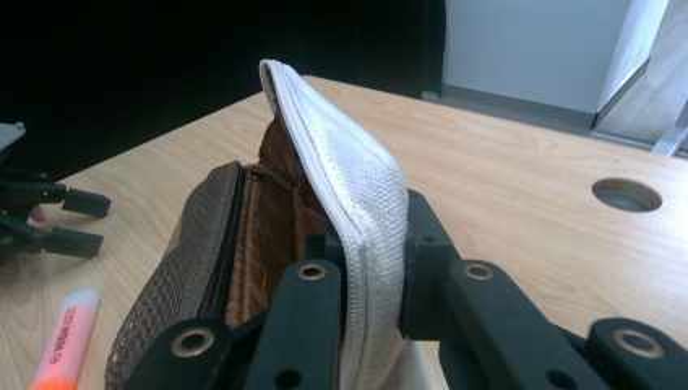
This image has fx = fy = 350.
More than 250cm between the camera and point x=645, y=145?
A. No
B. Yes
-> A.
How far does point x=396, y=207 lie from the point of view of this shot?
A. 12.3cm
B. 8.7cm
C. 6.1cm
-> B.
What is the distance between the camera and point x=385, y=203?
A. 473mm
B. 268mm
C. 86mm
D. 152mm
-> C.
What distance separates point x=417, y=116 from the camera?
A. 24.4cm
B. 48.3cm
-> B.
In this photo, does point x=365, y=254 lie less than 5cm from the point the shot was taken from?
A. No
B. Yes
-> A.
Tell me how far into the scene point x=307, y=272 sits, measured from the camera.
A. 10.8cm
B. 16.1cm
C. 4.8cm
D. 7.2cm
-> D.
